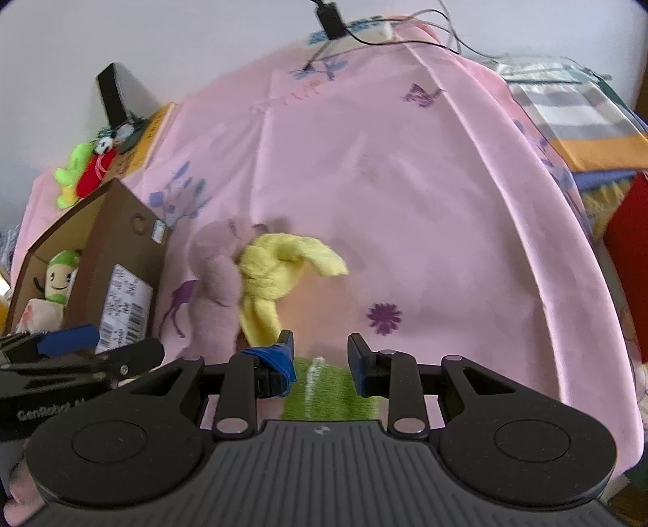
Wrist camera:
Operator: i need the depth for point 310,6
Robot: about 455 mm
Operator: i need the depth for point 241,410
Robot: about 62 mm
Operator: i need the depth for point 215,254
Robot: about 234 mm
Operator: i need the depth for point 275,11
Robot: about 458 mm
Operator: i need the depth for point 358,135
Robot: about 327 mm
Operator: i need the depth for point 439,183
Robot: about 260 mm
